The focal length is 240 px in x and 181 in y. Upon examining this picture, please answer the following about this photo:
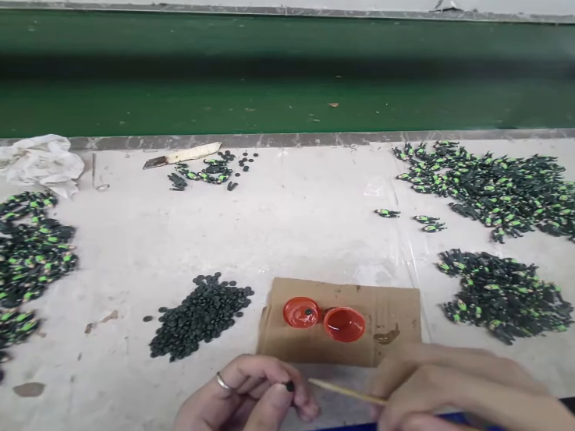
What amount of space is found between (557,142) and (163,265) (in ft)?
2.019

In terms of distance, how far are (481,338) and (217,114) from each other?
1.655 feet

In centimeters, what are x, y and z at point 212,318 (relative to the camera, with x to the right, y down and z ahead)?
(-7.5, 13.8, 24.9)

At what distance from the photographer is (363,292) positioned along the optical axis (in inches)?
10.40

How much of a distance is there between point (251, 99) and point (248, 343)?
0.440 m

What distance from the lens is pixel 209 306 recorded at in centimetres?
25.2

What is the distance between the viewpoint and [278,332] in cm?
24.7

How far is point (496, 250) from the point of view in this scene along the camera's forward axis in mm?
293

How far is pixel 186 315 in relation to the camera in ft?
0.807

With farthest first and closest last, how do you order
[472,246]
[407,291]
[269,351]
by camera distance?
[472,246]
[407,291]
[269,351]

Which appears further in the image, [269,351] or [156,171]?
[156,171]

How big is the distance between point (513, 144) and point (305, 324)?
1.492ft

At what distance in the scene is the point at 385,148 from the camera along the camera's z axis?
1.144 feet

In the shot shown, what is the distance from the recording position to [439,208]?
1.024 feet

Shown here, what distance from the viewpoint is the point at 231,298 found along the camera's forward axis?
0.848 feet

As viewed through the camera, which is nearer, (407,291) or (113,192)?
(407,291)

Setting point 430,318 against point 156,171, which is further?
point 156,171

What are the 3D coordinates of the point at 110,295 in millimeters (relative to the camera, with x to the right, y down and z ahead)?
(-184, 111, 262)

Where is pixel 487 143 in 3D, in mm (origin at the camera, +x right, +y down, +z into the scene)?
(306, -146, 355)

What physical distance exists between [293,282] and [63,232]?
0.885 feet

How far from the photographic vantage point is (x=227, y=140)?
0.347m

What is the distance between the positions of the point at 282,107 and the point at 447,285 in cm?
39.9

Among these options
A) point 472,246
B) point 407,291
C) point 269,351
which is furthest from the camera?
point 472,246
